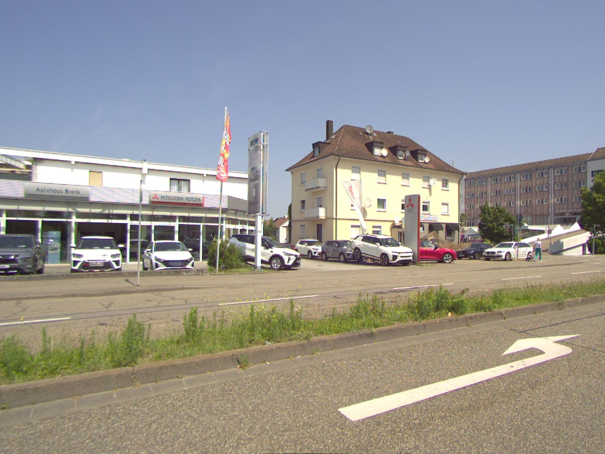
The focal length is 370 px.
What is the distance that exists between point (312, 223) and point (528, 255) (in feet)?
65.1

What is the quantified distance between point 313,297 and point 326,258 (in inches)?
764

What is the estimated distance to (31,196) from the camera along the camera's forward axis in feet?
65.2

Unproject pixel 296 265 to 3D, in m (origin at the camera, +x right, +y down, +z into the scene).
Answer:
(-0.33, 2.01, 20.35)

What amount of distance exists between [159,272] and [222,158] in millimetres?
5272

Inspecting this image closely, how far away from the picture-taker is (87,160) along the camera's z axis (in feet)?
85.5

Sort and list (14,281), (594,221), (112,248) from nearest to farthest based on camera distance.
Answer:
(14,281) < (112,248) < (594,221)

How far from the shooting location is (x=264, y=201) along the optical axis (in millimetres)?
17690

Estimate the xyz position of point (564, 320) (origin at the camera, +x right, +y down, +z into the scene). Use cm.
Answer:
(459, 157, 645)

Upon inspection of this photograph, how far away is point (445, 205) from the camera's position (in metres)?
44.4

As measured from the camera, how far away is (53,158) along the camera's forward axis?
82.5 feet

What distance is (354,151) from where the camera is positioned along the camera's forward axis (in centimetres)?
3806

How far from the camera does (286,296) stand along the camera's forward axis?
9.52 m

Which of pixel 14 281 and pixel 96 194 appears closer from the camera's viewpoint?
pixel 14 281

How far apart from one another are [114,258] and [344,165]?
25.9 meters

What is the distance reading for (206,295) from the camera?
1009 cm

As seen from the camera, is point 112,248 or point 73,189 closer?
point 112,248

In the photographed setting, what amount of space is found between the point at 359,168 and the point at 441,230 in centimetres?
1369

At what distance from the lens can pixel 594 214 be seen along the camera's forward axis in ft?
152

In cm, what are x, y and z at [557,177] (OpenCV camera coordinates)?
(5431, -1008, 7855)

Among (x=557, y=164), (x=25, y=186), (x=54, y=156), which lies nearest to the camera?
(x=25, y=186)

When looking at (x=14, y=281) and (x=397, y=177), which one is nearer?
(x=14, y=281)

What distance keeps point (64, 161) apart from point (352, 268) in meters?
20.9
